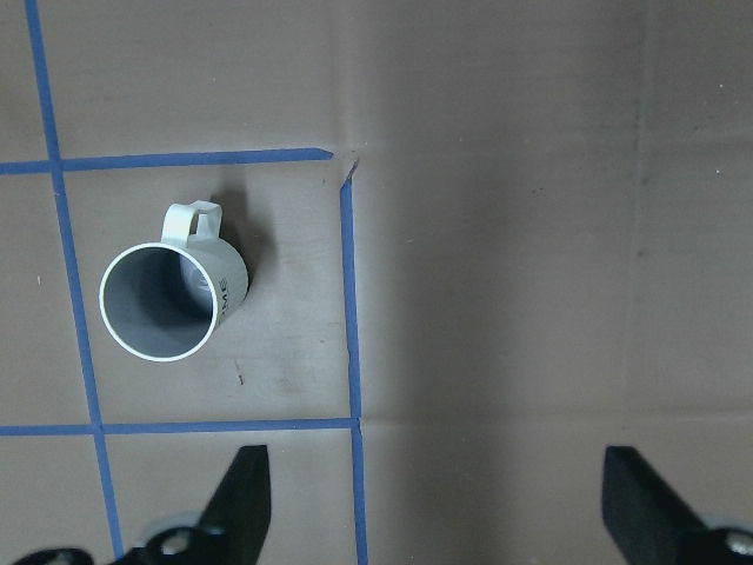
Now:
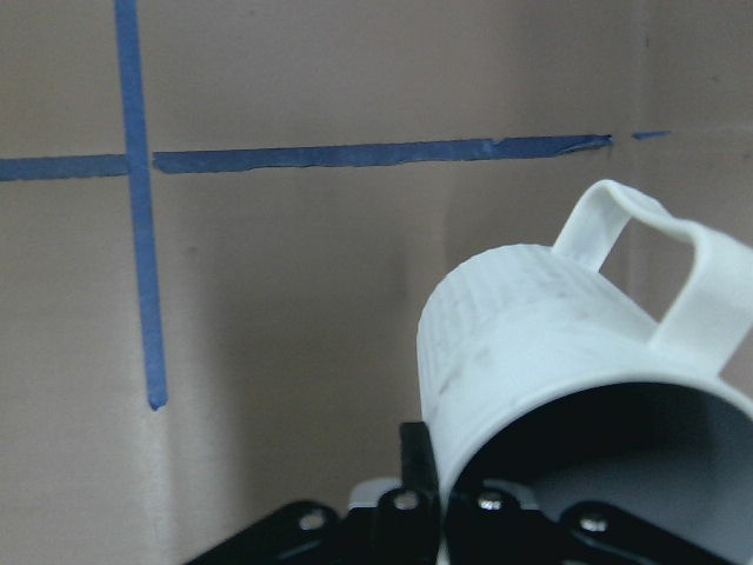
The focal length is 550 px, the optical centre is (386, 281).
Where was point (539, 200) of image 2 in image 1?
out of view
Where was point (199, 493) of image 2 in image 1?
[349, 55]
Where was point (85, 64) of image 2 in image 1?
out of view
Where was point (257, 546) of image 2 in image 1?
on the gripper
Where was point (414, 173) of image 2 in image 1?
out of view
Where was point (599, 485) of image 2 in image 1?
out of view
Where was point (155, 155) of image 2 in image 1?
out of view
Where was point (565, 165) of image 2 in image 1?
out of view
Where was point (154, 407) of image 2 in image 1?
out of view
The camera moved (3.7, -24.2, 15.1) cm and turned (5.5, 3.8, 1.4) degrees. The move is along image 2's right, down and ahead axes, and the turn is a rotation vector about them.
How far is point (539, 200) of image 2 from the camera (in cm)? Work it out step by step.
Same point in image 1: out of view, so can't triangulate
Estimated depth ≈ 27.6 cm
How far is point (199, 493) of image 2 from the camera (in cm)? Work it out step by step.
Same point in image 1: (349, 55)
Lens distortion: small
Without the rotation = (349, 55) rotated by (-5.5, -3.8, -1.4) degrees = (309, 115)
Shift in y = 115 - 493 = -378 px
Pixels from centre = 115 - 281 = -166 px
Depth = (focal length · move down - pixels from centre · move ahead) / shift = (550 · (-24.2) - (-166) · 15.1) / (-378) = (-13310 - (-2506.6)) / (-378) = -10803.4 / (-378) = 28.6 cm
